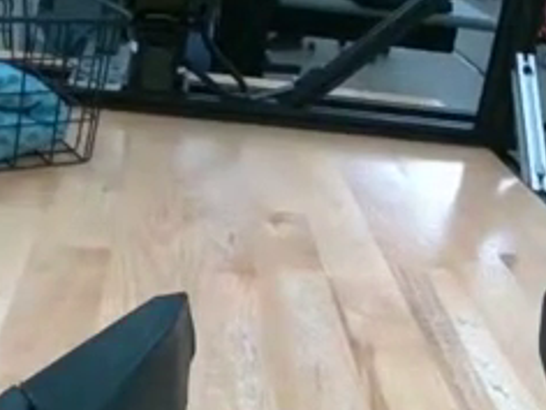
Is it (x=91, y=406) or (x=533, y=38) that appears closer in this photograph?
(x=91, y=406)

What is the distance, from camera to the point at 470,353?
42.2 centimetres

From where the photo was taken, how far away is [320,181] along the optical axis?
64.0cm

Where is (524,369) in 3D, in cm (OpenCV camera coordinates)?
(14.0, 9.1, 41.3)

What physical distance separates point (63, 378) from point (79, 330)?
0.332 m

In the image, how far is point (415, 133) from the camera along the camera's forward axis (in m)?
0.792

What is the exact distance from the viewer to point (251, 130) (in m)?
0.733

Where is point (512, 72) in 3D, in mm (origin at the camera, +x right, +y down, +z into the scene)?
(250, -138, 769)

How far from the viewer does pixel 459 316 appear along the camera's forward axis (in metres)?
0.462

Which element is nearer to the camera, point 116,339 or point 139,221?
point 116,339

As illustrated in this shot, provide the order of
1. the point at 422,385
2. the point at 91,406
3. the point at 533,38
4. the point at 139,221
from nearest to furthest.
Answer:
1. the point at 91,406
2. the point at 422,385
3. the point at 139,221
4. the point at 533,38

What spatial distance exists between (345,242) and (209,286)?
0.123 metres

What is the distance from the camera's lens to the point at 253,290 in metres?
0.456

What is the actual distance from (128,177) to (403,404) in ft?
0.997

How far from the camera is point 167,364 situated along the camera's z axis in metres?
0.091

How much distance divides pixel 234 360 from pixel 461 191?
0.347 m

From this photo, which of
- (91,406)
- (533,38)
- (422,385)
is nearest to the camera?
(91,406)

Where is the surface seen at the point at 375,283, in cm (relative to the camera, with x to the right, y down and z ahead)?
(6.7, 5.1, 48.6)

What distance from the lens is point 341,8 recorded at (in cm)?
116.0

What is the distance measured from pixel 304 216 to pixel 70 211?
0.556 feet

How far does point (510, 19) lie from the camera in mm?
761

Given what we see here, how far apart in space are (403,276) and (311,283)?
6.7cm
